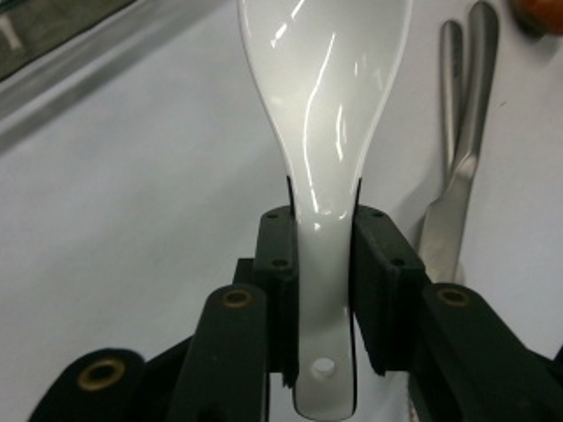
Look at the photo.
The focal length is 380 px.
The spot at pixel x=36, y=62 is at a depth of 15.9 cm.
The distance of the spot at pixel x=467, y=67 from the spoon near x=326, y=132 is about 16.7 cm.
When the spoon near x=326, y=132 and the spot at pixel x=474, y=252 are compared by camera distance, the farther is the spot at pixel x=474, y=252.
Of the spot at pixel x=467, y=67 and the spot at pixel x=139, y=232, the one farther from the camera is the spot at pixel x=467, y=67.
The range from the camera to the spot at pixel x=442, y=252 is 16.6 cm.
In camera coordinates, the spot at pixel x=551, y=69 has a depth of 22.4 cm.
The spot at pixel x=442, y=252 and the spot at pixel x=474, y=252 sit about 3.2 cm from each other.
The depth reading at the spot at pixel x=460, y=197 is 17.6 cm.
